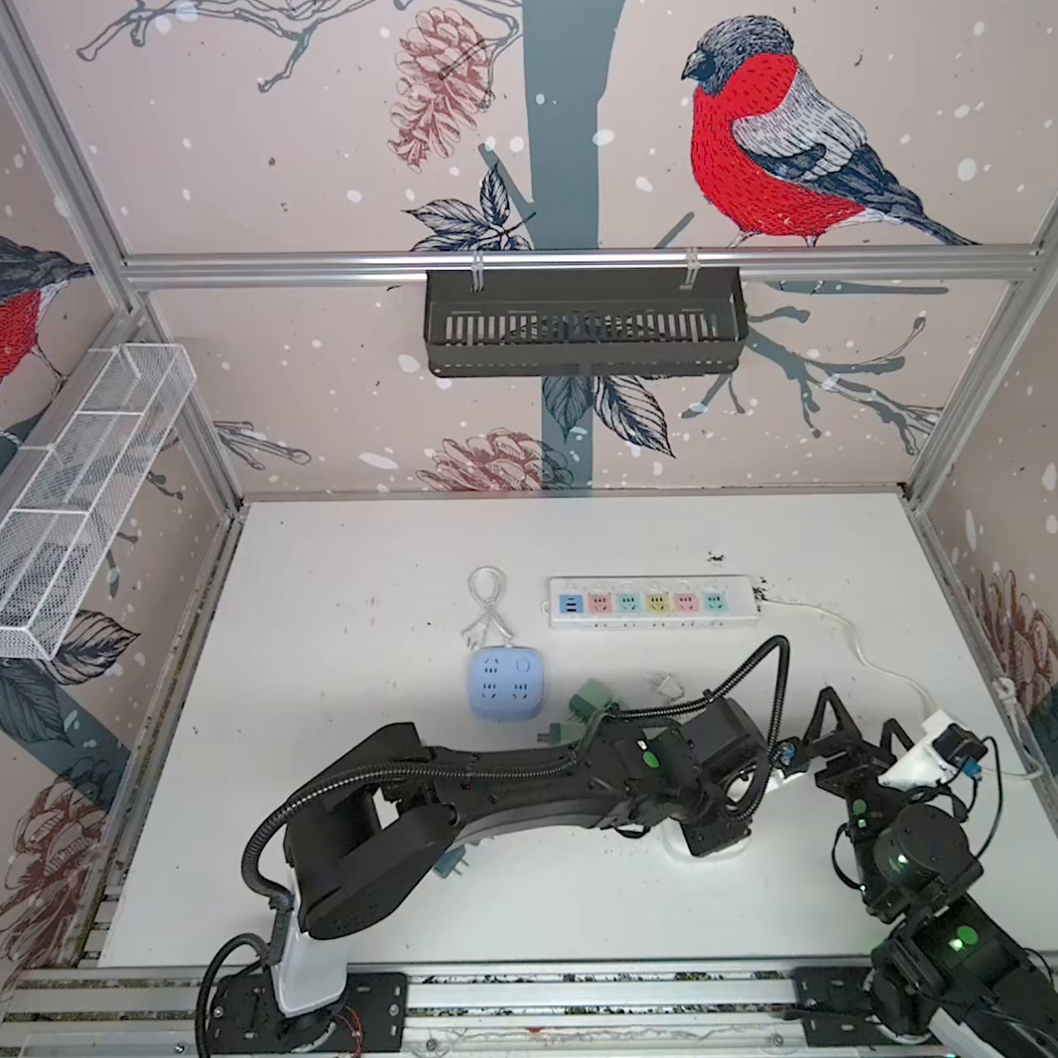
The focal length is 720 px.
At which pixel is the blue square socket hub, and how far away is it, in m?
(505, 681), 0.982 m
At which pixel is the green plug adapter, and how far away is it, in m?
(595, 695), 0.984 m
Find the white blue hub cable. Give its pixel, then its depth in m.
(486, 583), 1.113 m
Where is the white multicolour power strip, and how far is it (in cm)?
(574, 601), 105.4 cm
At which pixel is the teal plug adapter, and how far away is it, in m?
(445, 866), 0.828 m
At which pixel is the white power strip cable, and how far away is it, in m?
(876, 669), 1.010 m
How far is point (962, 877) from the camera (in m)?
0.565
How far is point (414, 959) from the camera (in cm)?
80.9
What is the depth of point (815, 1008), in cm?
74.4
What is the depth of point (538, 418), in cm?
115.8
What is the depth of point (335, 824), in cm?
49.1
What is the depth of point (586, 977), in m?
0.784
